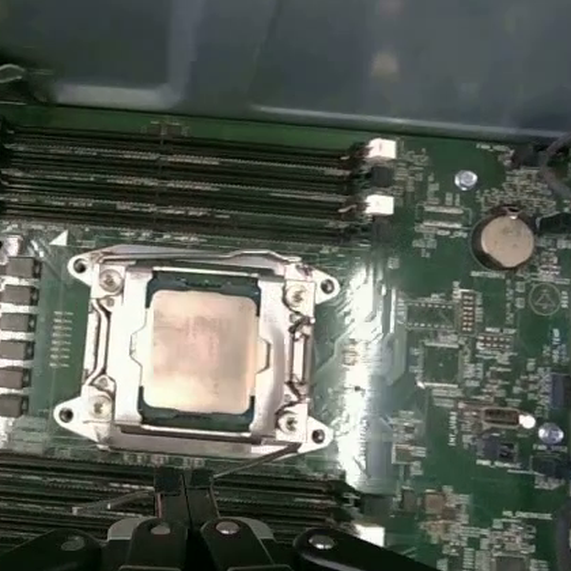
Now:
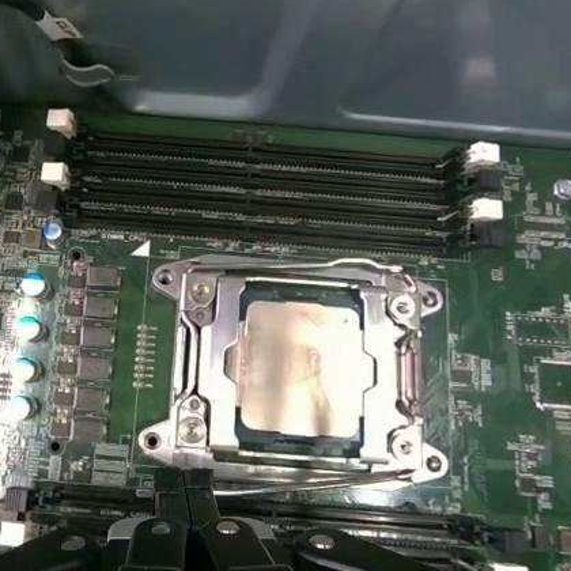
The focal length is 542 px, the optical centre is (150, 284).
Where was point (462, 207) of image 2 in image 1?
[357, 201]
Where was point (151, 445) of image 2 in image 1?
[66, 418]
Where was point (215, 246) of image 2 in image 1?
[128, 236]
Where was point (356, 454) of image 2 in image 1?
[247, 429]
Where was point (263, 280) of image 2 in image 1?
[169, 270]
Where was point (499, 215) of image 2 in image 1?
[390, 211]
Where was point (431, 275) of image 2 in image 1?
[331, 263]
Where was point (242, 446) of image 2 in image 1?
[145, 421]
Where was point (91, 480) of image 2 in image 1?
[13, 449]
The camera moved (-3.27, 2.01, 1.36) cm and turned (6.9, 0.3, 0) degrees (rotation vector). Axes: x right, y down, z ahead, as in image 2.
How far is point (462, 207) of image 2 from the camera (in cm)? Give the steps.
In image 1: (357, 201)
Lens distortion: small
Corrected for the turn = (357, 201) rotated by (-6.9, -0.3, 0) degrees = (351, 267)
Parallax in x = 351 − 462 = -111 px
Pixels from centre = 351 − 150 = 201 px
Depth = (focal length × move right − pixels from centre × move ahead) ÷ parallax = (542 × (-3.27) − 201 × 1.36) ÷ (-111) = (-1772.34 − 273.36) ÷ (-111) = -2045.7 ÷ (-111) = 18.4 cm
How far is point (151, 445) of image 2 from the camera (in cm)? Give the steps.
In image 1: (66, 418)
Lens distortion: small
Corrected for the turn = (66, 418) rotated by (-6.9, -0.3, 0) degrees = (60, 490)
Parallax in x = 60 − 151 = -91 px
Pixels from centre = 60 − 150 = -90 px
Depth = (focal length × move right − pixels from centre × move ahead) ÷ parallax = (542 × (-3.27) − (-90) × 1.36) ÷ (-91) = (-1772.34 − (-122.4)) ÷ (-91) = -1649.94 ÷ (-91) = 18.1 cm
